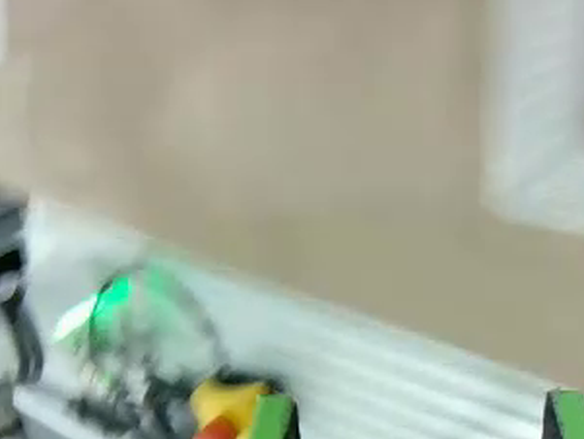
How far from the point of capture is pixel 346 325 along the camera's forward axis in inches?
26.05

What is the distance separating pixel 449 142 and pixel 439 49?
0.168 ft

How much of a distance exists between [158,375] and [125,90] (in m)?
0.46

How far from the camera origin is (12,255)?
245.4cm

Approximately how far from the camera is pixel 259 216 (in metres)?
0.48

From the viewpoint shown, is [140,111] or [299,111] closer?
[299,111]

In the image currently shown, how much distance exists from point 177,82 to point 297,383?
0.37 meters

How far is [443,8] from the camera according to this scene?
35.0cm

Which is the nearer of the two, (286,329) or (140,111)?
(140,111)

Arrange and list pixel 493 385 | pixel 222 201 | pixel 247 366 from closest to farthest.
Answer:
pixel 222 201
pixel 493 385
pixel 247 366

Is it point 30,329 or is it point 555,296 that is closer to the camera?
point 555,296

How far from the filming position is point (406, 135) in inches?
15.35

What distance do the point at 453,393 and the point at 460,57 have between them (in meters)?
0.35

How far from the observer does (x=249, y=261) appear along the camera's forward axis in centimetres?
50.6

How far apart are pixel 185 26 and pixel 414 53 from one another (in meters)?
0.17

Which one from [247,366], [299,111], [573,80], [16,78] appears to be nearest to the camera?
[573,80]

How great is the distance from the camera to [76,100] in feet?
1.89

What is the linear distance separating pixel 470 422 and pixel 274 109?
0.34 m

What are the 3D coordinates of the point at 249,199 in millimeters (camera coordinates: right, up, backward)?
(-30, 14, -485)

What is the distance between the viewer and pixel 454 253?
1.298 ft

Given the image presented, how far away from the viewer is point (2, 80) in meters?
0.65

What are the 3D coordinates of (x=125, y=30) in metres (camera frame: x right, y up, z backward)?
(-0.128, 0.141, -0.509)

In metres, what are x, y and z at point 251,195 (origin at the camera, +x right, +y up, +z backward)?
(-0.028, 0.017, -0.482)
